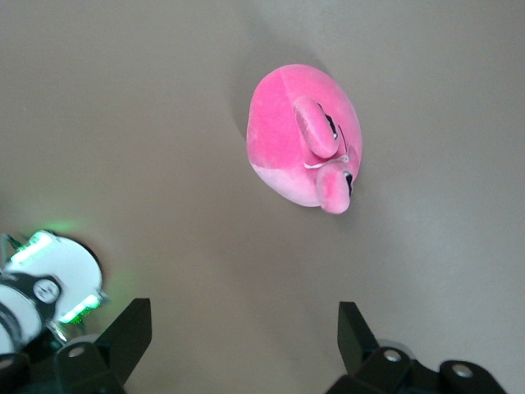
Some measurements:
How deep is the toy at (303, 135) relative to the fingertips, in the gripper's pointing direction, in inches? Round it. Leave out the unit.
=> 6
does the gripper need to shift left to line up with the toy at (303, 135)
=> no
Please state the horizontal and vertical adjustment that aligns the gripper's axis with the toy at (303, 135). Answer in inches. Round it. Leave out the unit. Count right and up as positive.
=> 2, 4
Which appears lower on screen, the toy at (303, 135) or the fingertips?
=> the fingertips
